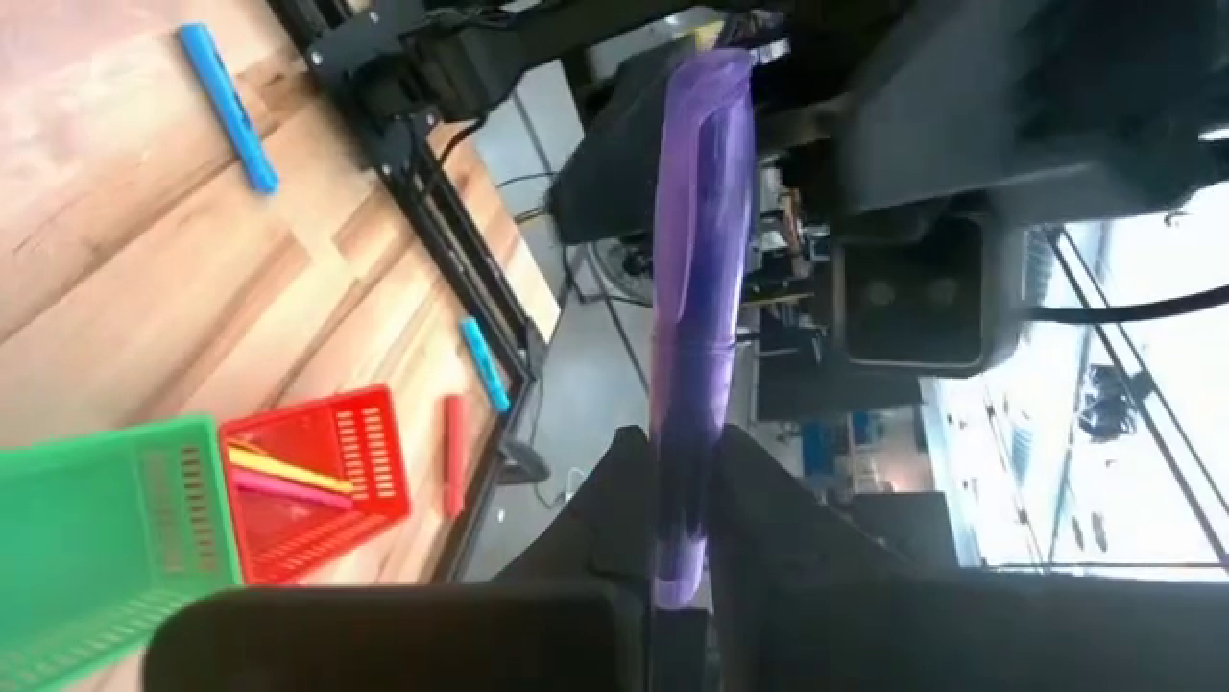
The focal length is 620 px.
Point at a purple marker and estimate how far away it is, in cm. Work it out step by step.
Pixel: (705, 172)
Opposite edges: (655, 324), (735, 332)
Size in pixels = sqrt((735 - 655)^2 + (332 - 324)^2) = 80 px
Physical size ≈ 1.1 cm
Distance from the camera = focal length * physical size / size in pixels = 620 * 1.1 / 80 = 8.5 cm
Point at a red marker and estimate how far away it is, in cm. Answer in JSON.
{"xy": [454, 402], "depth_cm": 67.0}
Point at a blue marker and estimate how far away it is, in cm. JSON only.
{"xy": [194, 35], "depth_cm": 43.8}
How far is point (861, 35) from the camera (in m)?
0.157
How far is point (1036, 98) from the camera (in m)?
0.111
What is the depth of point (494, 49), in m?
0.521
